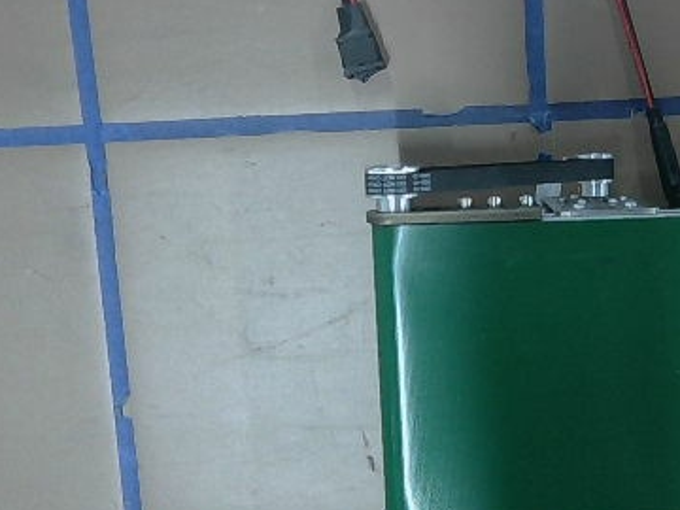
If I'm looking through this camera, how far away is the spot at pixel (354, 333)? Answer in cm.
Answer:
It's about 49.3 centimetres away.
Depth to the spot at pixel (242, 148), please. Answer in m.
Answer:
Approximately 0.481 metres.
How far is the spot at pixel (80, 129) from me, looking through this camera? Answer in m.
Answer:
Close to 0.489 metres.
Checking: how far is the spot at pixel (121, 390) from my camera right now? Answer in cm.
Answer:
Looks like 51.4 centimetres.
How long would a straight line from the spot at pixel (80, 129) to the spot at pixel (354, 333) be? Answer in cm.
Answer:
About 18.4 centimetres.
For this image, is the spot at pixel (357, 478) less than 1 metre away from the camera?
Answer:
yes
